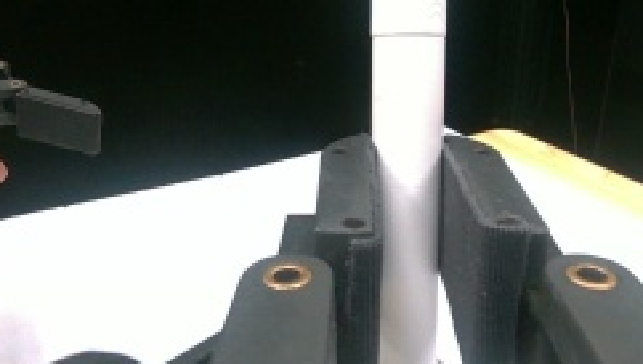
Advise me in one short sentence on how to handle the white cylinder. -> Grip it gently but firmly around the middle and keep it upright.
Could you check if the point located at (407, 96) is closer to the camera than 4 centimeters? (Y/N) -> N.
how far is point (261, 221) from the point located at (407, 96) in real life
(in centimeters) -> 36.6
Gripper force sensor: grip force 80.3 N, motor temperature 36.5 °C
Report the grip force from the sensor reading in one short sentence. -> The grip force is 80.3 N.
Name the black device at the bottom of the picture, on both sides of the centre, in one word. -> Gripper
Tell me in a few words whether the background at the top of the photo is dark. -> Yes, it is mostly black.
